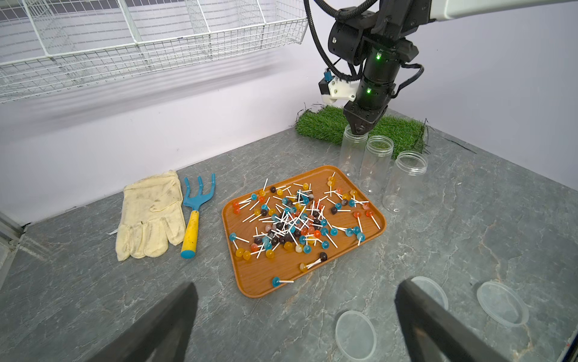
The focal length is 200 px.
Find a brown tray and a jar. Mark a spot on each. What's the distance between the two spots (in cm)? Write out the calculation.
Brown tray: pixel (256, 272), depth: about 35.8 cm
Jar: pixel (410, 167), depth: about 36.4 cm
Gap across the image: about 32.5 cm
Depth gap = 36.4 - 35.8 = 0.6 cm
Straight-line distance = sqrt(gap across the image^2 + depth gap^2) = sqrt(32.5^2 + 0.6^2) = 32.5 cm
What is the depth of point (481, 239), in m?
0.38
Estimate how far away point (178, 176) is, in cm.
55.1
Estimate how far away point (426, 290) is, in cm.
32.5
